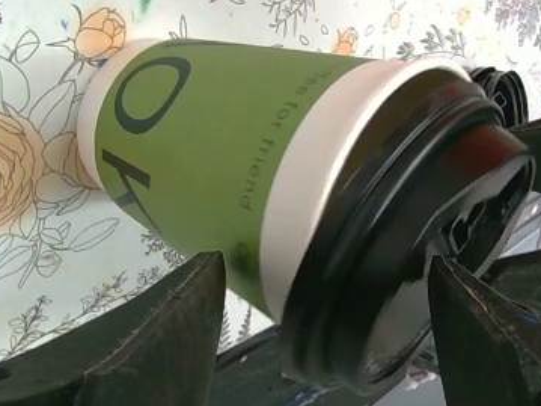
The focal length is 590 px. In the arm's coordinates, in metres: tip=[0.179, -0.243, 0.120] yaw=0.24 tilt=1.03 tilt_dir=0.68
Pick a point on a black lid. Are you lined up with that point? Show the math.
Black lid: pixel (445, 184)
Where the gripper would land, going straight down: (326, 268)
Offset right in the image ≈ 0.009 m
Offset up in the image ≈ 0.028 m
Image right, in the arm's axes = (cos(yaw), sin(yaw)) = (cos(0.24), sin(0.24)) = (0.971, 0.238)
Image up, in the arm's axes = (-sin(yaw), cos(yaw)) = (-0.238, 0.971)
Move = offset right × image right + offset up × image up = 0.009 × (0.971, 0.238) + 0.028 × (-0.238, 0.971) = (0.002, 0.029) m
Goal = tip + move = (0.179, -0.243) + (0.002, 0.029) = (0.181, -0.214) m
Distance to move = √(0.002² + 0.029²) = 0.029 m
Lined up (within 0.02 m)? 0.029 ≥ 0.02, so no
